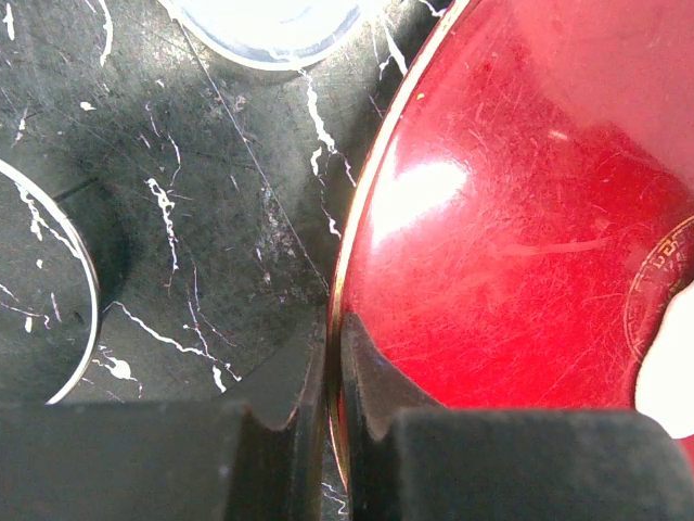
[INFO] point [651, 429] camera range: 3 centimeters
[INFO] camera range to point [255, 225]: 14 centimeters
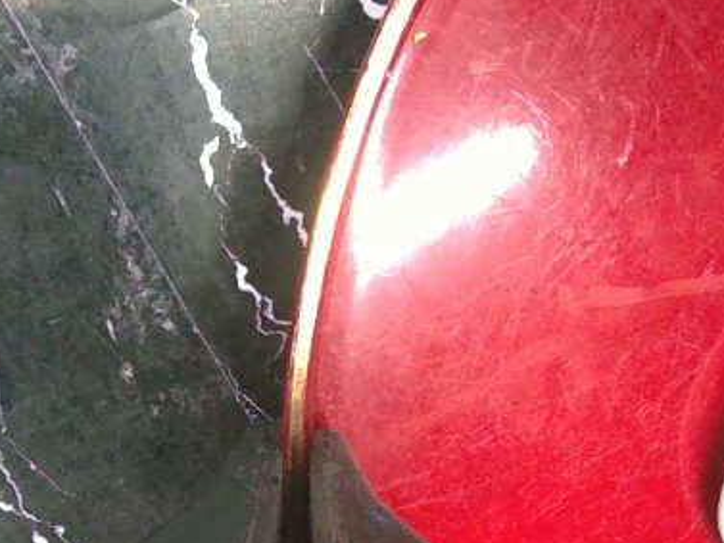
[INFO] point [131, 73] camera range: 13 centimeters
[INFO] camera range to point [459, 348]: 15 centimeters
